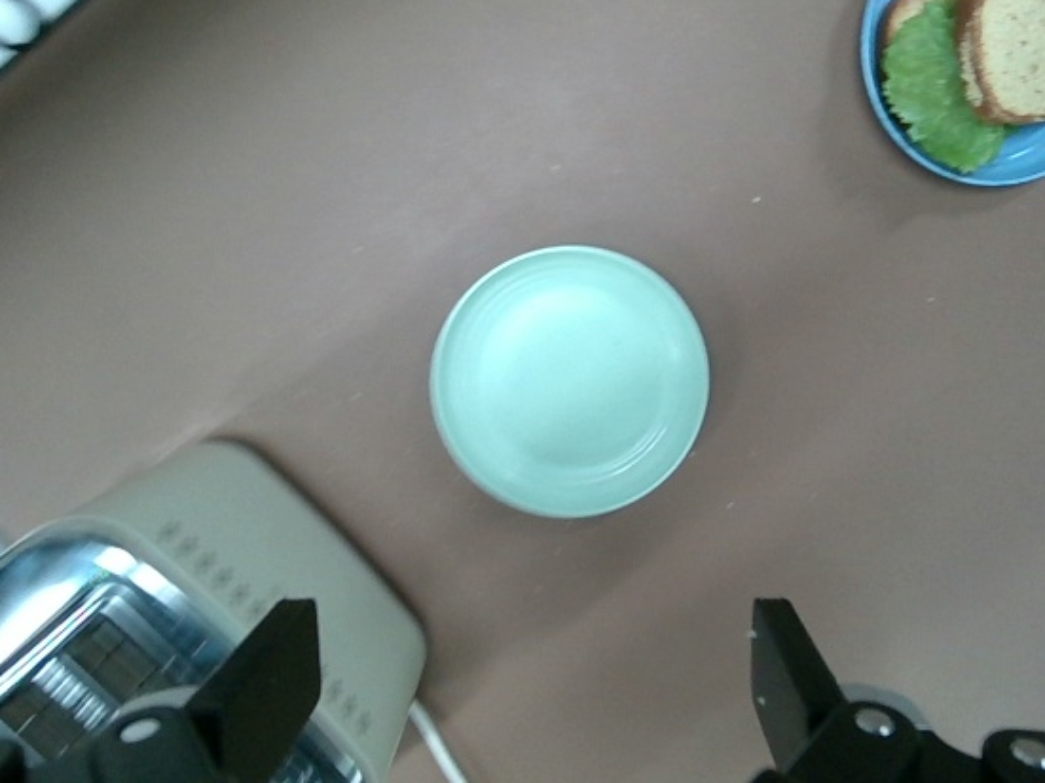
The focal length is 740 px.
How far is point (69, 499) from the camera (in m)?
0.558
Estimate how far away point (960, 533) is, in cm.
58.3
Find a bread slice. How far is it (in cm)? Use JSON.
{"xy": [1044, 6], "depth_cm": 47.3}
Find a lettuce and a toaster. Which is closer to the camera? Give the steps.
Lettuce: pixel (922, 76), depth ≈ 49.7 cm
Toaster: pixel (116, 603), depth ≈ 38.1 cm
Depths: 38.1 < 49.7
Closer to the camera: toaster
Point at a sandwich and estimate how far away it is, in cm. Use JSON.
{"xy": [1015, 42], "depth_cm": 47.2}
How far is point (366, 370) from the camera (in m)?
0.552
